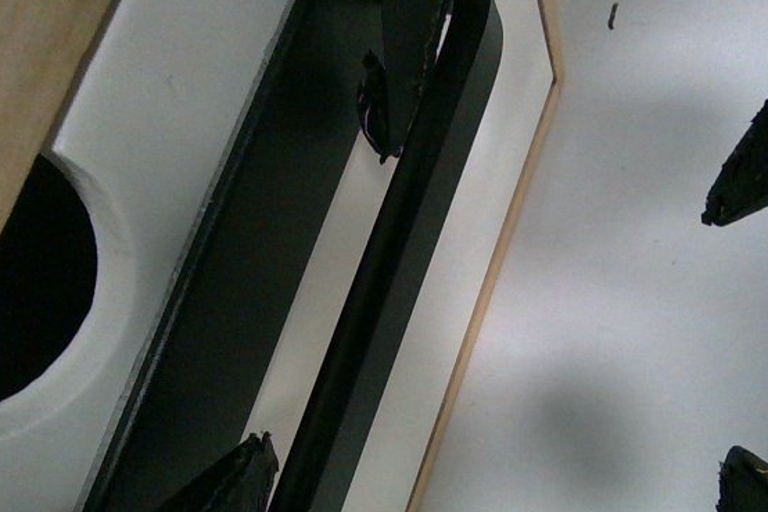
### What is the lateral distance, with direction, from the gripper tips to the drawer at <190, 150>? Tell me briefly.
Close to 4.9 centimetres left.

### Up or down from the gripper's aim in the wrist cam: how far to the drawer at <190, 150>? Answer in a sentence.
Move 4.9 centimetres up.

